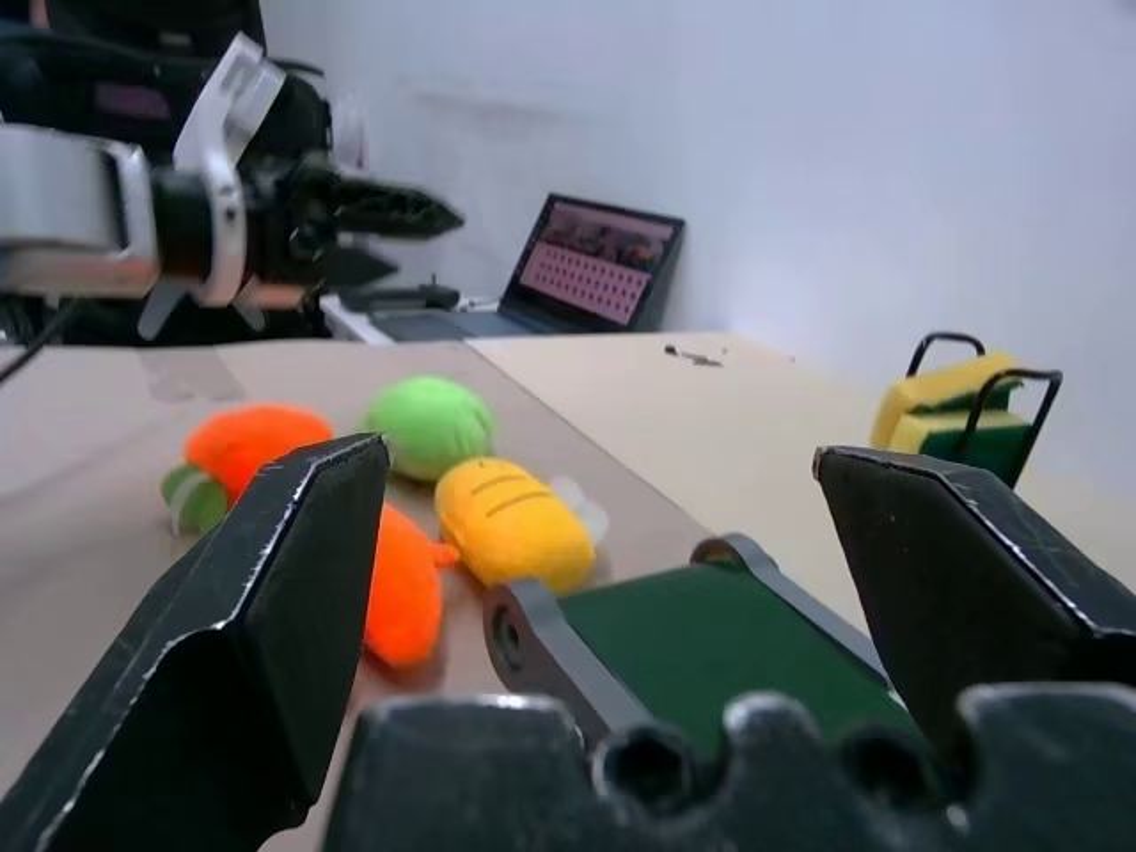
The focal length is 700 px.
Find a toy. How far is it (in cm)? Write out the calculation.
Position in the image: (240, 451)
Opposite edges: (168, 504), (297, 408)
Span in pixels = √((297 - 168)² + (504 - 408)²) = 161 px
Physical span ≈ 8.1 cm
Depth = focal length · physical span / span in pixels = 700 · 8.1 / 161 = 35.2 cm
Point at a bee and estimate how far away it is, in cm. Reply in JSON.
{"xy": [510, 520], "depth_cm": 34.6}
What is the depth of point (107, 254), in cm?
28.3
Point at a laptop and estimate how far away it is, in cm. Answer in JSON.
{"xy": [590, 263], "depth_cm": 109.5}
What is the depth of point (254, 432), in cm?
36.1
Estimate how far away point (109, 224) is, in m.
0.282
